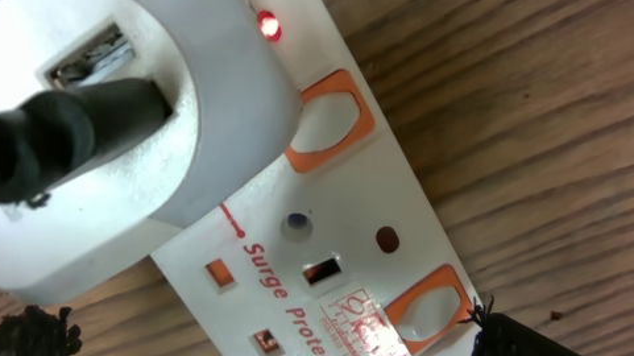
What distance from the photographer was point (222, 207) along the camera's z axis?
97 mm

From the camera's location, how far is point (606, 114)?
120 millimetres

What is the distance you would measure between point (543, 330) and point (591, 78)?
0.075 m

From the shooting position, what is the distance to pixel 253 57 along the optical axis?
6.0 cm

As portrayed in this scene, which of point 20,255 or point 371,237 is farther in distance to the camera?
point 371,237

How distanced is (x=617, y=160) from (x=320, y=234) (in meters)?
0.085

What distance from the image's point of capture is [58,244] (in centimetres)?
6.5

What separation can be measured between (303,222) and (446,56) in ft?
0.187

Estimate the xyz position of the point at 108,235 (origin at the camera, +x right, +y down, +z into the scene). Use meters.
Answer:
(-0.033, 0.009, 0.064)

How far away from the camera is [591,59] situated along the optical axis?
0.116 meters

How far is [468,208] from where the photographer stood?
0.126m

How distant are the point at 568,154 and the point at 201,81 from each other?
10.6 cm

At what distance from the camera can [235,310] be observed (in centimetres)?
10.5

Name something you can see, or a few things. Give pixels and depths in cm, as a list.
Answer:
- socket [330, 273]: 10.2 cm

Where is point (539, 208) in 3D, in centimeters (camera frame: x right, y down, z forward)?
(6.2, 0.9, 12.7)

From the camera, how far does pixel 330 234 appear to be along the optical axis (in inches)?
3.94

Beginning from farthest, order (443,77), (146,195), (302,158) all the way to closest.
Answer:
(443,77), (302,158), (146,195)

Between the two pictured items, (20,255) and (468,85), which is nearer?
(20,255)
